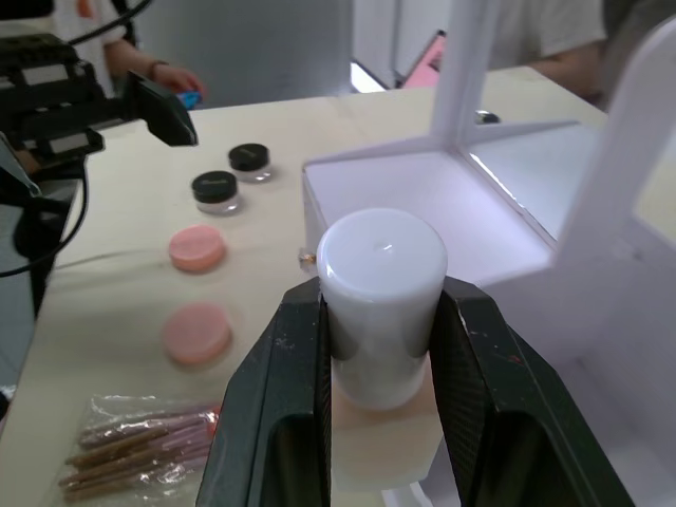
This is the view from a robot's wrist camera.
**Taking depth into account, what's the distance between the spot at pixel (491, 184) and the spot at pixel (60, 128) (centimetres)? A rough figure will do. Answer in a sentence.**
Between the spot at pixel (491, 184) and the spot at pixel (60, 128), the distance is 27 cm.

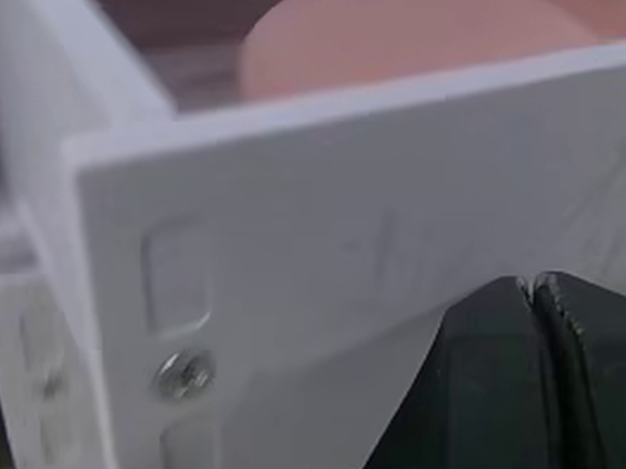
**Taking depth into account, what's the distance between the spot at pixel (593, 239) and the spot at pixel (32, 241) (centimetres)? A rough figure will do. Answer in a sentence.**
Between the spot at pixel (593, 239) and the spot at pixel (32, 241), the distance is 8 cm.

